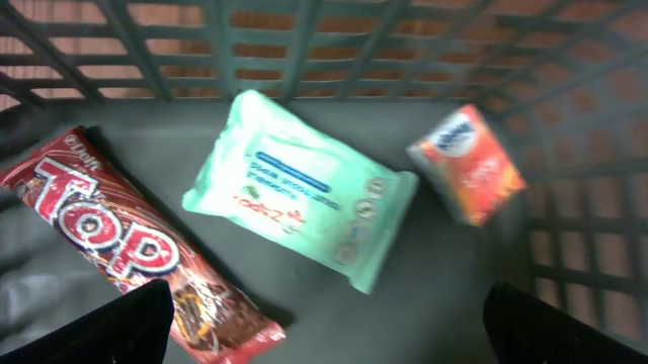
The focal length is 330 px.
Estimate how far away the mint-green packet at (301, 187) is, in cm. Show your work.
Physical size ≈ 12.9 cm
Edges: (215, 147), (396, 232)
Apparent size = √((396 - 215)² + (232 - 147)²) = 200 px
Depth = focal length · physical size / apparent size = 330 · 12.9 / 200 = 21.3 cm
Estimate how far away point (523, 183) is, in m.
0.25
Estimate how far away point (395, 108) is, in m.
0.24
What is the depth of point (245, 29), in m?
0.14
